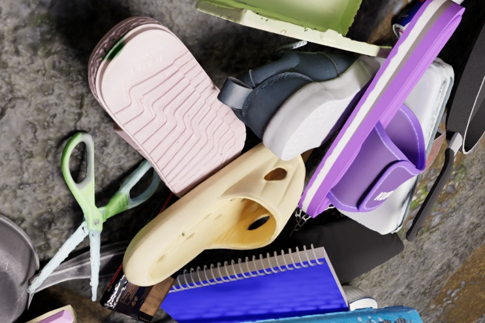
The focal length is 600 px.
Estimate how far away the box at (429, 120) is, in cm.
67.9
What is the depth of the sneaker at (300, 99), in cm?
57.1
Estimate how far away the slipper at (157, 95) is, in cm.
51.8
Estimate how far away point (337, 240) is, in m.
0.74
